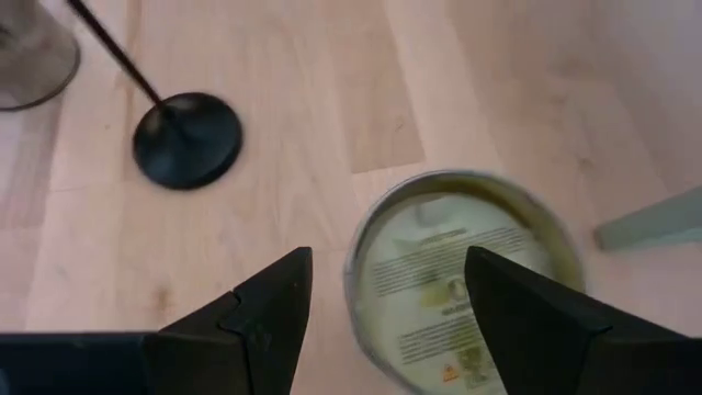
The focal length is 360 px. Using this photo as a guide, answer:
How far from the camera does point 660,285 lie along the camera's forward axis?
0.192 meters

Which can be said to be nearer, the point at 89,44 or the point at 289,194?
the point at 289,194

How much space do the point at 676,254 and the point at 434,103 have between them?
16.4cm

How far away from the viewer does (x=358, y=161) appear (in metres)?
0.227

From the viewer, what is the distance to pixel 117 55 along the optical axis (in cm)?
15.2

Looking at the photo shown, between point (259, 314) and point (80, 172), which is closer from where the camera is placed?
point (259, 314)

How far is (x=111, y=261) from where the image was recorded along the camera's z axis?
8.21 inches

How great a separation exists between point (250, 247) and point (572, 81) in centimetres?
24.2

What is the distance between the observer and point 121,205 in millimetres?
222

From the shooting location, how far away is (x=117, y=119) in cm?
24.7

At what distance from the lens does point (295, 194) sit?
220mm

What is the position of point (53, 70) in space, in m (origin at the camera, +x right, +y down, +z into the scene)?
(-0.196, -0.085, 0.231)

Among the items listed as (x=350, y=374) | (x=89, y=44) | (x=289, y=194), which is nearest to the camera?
(x=350, y=374)

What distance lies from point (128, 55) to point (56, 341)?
11.82 inches

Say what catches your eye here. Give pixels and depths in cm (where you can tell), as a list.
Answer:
- brass cup (461, 273)
- black holder (188, 138): 22.1 cm

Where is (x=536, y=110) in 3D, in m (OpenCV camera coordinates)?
(0.124, -0.061, 0.237)

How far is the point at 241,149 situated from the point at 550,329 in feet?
0.682

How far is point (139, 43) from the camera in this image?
27.3 centimetres
